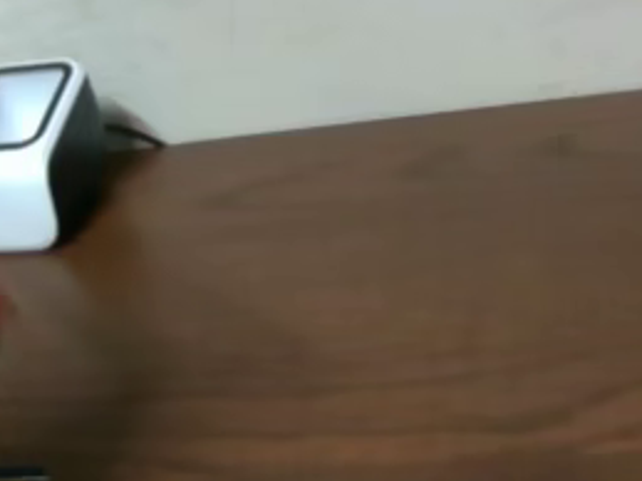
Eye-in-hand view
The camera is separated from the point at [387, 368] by 14.4 in.
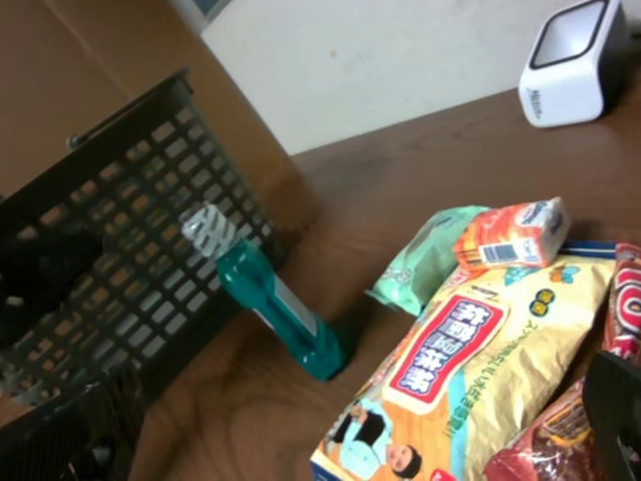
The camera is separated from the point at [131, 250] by 19.6 in.
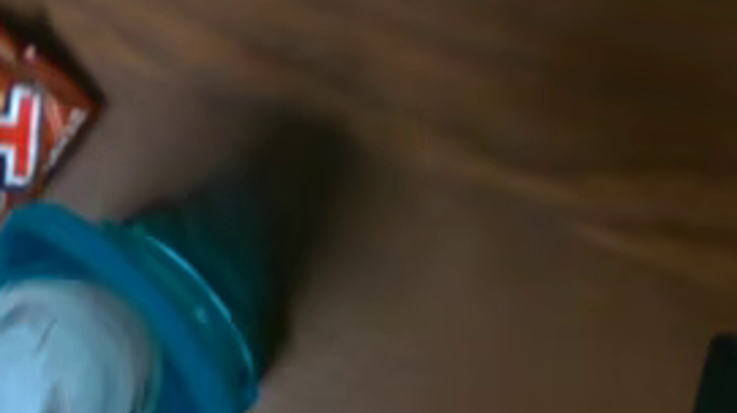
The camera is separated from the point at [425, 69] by 12.6 in.
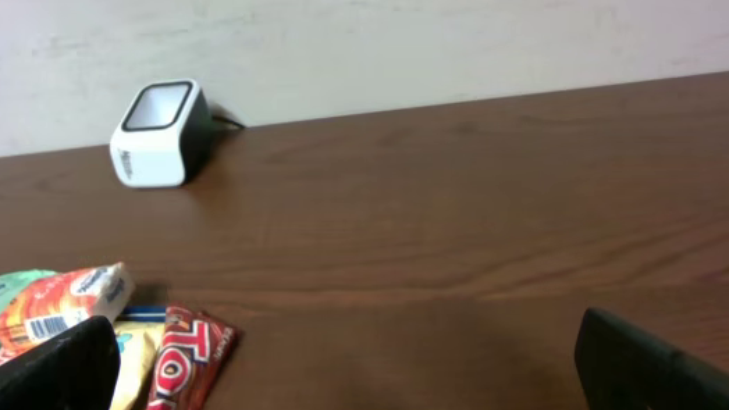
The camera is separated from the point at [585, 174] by 16.8 in.
